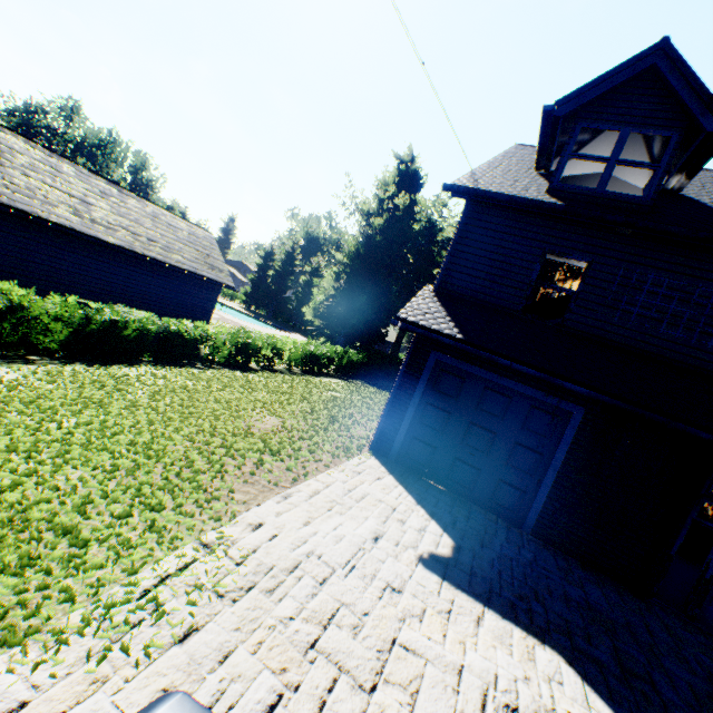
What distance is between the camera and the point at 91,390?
8.09 metres

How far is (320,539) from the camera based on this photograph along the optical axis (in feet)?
15.8

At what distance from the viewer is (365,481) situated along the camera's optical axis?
7.25m

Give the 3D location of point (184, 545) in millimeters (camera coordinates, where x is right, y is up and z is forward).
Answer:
(-1935, -2123, 4008)

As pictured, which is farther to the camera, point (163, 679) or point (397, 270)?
point (397, 270)

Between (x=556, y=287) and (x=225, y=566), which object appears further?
(x=556, y=287)

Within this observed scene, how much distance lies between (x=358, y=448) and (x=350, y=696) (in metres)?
5.90

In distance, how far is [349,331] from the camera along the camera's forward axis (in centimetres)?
4009

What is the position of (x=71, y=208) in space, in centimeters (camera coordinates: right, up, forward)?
(-974, 505, 1220)

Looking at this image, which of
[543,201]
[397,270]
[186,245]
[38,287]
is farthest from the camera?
[397,270]

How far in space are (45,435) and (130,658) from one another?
4404 millimetres

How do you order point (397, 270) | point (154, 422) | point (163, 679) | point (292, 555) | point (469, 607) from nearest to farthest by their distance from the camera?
point (163, 679)
point (292, 555)
point (469, 607)
point (154, 422)
point (397, 270)

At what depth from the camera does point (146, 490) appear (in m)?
4.69

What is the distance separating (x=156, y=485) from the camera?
5035mm

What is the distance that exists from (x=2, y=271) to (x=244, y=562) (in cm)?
1274

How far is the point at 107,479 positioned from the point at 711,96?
486 inches

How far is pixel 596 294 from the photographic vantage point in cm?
764

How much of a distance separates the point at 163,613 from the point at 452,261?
27.7 ft

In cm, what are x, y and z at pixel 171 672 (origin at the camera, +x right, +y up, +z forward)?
(-145, -247, 279)

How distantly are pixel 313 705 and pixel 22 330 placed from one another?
10.7 m

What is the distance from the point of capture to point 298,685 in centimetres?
300

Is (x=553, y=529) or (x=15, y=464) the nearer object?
(x=15, y=464)

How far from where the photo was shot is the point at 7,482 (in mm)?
4375
